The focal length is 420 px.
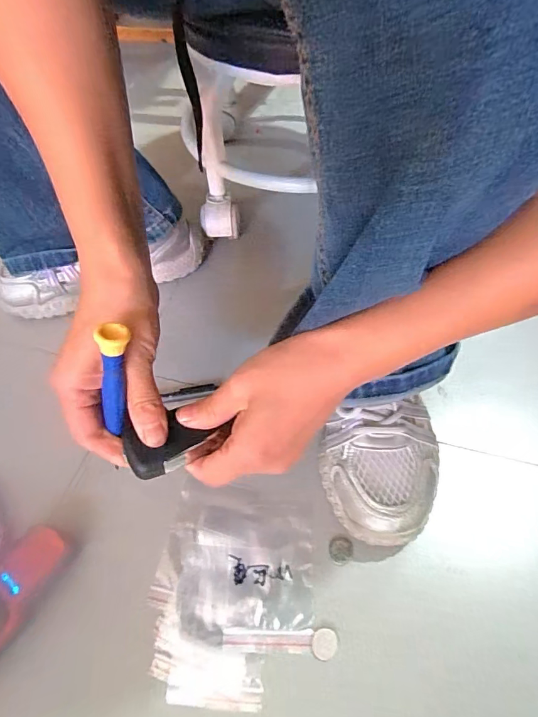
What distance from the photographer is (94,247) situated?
0.779ft

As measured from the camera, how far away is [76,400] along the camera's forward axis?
0.243 m

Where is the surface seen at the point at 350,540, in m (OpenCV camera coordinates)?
(0.068, 0.152, 0.346)

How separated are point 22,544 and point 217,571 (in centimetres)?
16.3

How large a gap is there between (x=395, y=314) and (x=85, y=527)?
1.078 ft

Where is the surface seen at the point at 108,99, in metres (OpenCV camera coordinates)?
(-0.093, -0.150, 0.244)

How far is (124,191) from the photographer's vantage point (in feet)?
0.819

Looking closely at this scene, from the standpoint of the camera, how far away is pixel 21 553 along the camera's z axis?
13.34 inches

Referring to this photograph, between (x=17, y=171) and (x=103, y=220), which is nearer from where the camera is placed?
(x=103, y=220)

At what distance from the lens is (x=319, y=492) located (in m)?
0.374

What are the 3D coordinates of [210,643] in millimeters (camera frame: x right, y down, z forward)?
(-44, 213, 311)

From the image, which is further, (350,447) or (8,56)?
(350,447)

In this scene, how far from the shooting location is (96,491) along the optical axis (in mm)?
393

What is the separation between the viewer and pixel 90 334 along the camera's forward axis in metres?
0.231

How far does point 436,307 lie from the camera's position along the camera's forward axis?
0.689 ft

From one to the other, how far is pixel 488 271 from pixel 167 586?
0.322 meters

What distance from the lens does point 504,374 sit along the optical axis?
0.489 m

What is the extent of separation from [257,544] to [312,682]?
0.331 feet

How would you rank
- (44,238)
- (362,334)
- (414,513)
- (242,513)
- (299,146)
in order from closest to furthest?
(362,334) → (414,513) → (242,513) → (44,238) → (299,146)

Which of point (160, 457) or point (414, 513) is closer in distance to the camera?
point (160, 457)

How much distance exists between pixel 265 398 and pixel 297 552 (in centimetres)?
18.2

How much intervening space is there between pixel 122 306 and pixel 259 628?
0.258 metres

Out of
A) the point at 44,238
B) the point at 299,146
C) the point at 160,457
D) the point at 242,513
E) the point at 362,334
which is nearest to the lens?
the point at 362,334
